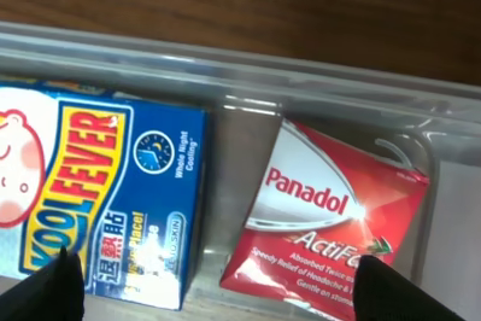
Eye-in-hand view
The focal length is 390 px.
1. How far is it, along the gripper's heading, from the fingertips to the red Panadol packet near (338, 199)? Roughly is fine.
About 9 centimeters.
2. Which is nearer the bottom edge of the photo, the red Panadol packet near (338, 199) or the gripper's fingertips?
The gripper's fingertips are nearer the bottom of the photo than the red Panadol packet near (338, 199).
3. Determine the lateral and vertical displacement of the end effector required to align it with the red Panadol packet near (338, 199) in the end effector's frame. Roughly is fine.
You'd move 6 centimeters to the right and 3 centimeters down.
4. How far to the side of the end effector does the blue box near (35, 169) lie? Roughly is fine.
Close to 9 centimeters to the left.
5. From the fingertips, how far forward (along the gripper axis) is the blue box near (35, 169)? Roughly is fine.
That'd be 10 centimeters.
